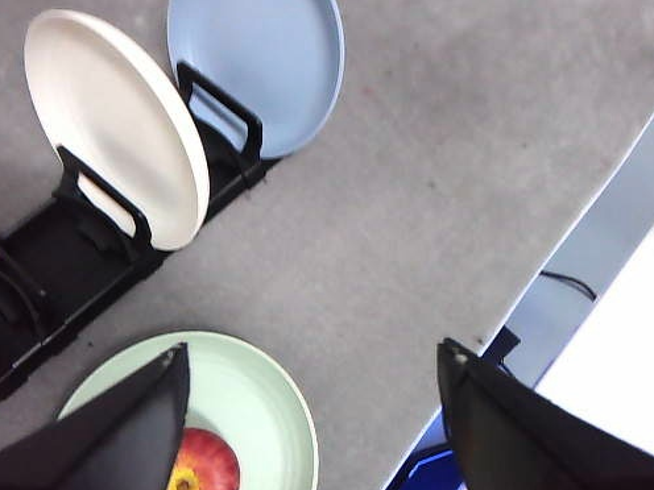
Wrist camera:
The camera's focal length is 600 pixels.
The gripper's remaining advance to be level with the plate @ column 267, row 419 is 28 cm.
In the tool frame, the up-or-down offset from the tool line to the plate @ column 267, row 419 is 23 cm down.
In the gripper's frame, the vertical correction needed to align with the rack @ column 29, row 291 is 12 cm down.
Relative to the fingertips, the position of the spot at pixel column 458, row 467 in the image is lower.
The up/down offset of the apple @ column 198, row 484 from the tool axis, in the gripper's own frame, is 22 cm down.
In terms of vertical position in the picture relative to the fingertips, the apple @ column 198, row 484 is further down.
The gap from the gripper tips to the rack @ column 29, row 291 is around 38 cm.
